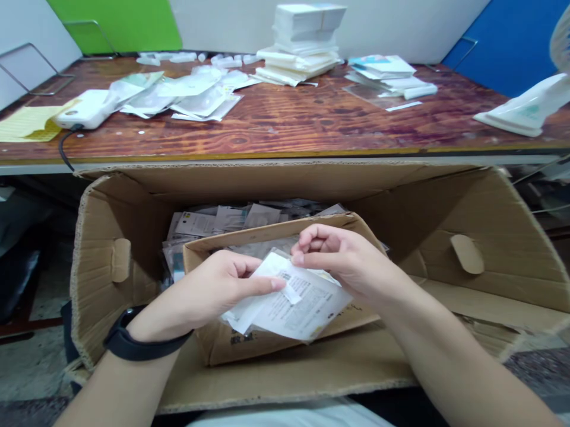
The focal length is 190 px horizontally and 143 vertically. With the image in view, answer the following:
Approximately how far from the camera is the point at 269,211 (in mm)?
538

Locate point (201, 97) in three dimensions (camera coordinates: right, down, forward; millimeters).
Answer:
(-166, -306, 347)

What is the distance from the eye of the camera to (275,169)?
26.4cm

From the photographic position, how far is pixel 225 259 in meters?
0.170

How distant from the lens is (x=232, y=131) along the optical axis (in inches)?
13.32

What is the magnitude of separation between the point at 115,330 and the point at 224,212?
43.7 centimetres

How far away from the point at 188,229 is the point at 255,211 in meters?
0.204

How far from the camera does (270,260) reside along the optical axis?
19.1 centimetres

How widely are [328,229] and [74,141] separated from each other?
0.455 m

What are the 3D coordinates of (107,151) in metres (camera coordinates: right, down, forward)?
(-0.297, -0.137, 0.269)

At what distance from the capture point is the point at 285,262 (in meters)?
0.195

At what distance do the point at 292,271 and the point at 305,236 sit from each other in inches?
2.01

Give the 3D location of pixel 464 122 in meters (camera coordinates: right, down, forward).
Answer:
(0.357, -0.243, 0.434)

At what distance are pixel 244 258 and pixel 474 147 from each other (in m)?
0.487

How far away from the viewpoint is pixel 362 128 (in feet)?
1.274

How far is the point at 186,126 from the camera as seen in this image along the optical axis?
1.084 feet

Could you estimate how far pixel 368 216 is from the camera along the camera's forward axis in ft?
2.166
